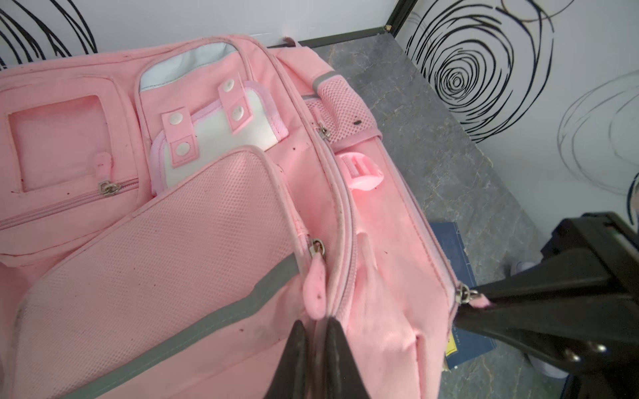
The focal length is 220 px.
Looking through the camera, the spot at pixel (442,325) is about 12 cm away.
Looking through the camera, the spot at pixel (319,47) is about 44 cm away.
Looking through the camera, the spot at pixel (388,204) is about 16 cm away.
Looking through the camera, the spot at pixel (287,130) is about 18 cm away.
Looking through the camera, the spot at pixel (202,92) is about 21 cm away.
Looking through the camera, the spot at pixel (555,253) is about 16 cm away.
